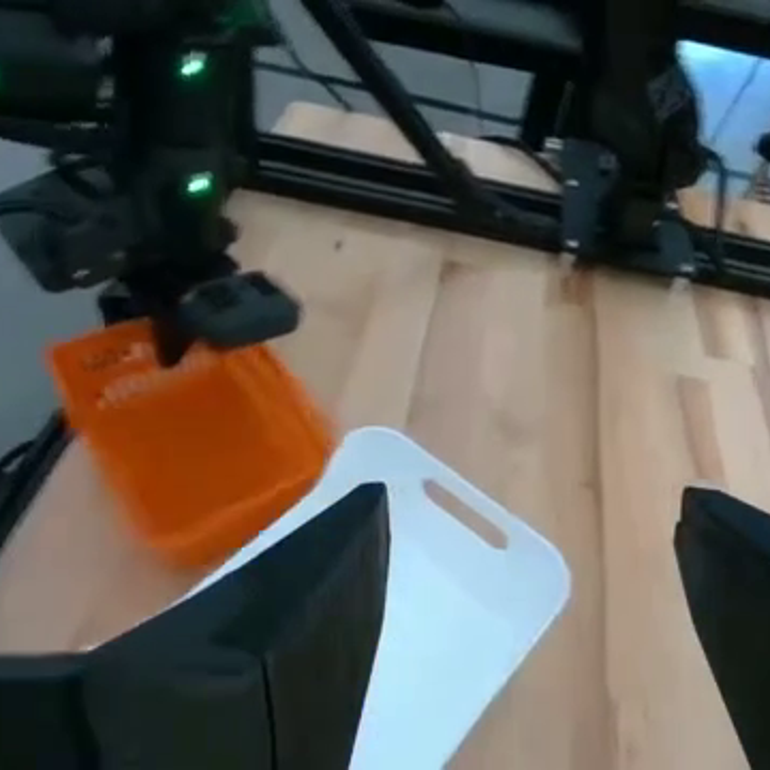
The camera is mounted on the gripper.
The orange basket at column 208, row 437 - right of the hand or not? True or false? False
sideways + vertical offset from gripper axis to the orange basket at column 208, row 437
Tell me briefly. It's 181 millimeters to the left and 127 millimeters down.
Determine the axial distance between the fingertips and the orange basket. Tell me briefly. Looks like 305 millimeters.
